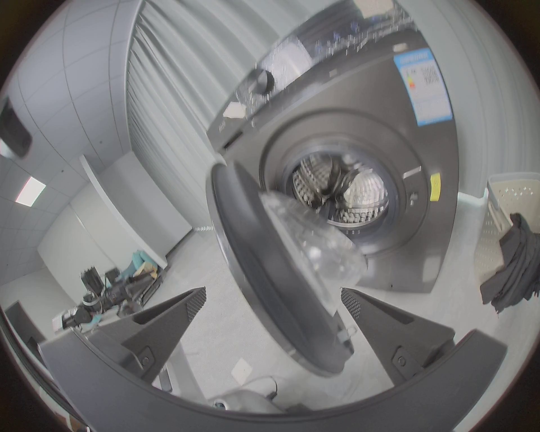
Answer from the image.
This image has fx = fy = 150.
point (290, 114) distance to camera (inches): 10.4
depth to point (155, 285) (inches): 71.0
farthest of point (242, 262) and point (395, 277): point (395, 277)
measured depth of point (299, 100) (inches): 9.1
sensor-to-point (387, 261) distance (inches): 14.5
